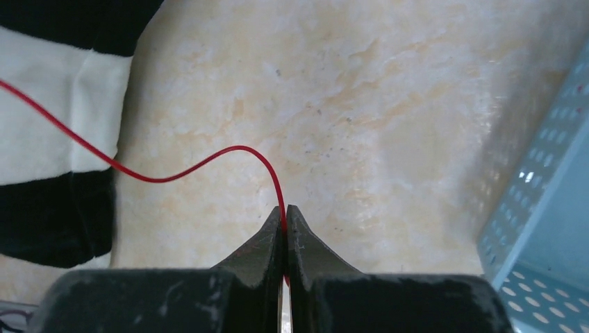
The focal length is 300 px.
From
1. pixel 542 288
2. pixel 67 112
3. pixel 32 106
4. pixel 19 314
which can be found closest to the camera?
pixel 542 288

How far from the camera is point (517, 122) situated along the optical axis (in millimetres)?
231

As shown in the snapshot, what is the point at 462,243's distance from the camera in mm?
263

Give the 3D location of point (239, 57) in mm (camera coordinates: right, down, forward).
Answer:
(-56, -113, 305)

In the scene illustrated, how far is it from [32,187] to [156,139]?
0.130 meters

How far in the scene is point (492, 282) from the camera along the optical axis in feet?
0.607

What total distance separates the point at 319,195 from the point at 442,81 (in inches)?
5.89

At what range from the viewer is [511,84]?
0.227 meters

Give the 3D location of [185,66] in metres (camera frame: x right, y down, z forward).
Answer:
(-0.121, -0.113, 0.331)

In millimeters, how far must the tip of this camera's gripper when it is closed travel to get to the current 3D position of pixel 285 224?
35

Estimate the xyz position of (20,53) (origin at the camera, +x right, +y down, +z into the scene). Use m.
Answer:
(-0.217, -0.091, 0.235)

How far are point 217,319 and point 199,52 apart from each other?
0.336 metres

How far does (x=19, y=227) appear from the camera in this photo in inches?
12.70

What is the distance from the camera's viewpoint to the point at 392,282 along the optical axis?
3.2 cm

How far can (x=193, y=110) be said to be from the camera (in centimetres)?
33.9

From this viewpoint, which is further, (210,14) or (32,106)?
(210,14)

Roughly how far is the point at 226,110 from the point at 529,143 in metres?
0.275

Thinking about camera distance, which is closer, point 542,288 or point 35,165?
point 542,288

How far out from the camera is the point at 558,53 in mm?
214

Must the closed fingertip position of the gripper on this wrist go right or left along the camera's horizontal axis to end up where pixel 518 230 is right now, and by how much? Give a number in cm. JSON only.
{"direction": "right", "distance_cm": 14.1}

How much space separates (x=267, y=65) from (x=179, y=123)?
12.9 centimetres

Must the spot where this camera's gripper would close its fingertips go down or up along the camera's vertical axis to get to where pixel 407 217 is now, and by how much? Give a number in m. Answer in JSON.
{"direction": "down", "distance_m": 0.025}

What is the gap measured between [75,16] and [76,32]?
1.3cm

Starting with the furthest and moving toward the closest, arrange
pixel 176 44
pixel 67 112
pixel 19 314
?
pixel 19 314 → pixel 176 44 → pixel 67 112

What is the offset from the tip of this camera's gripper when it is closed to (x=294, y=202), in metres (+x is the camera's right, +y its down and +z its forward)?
(0.004, 0.015, 0.166)

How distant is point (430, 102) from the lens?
0.821ft

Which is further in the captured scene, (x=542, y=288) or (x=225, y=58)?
(x=225, y=58)
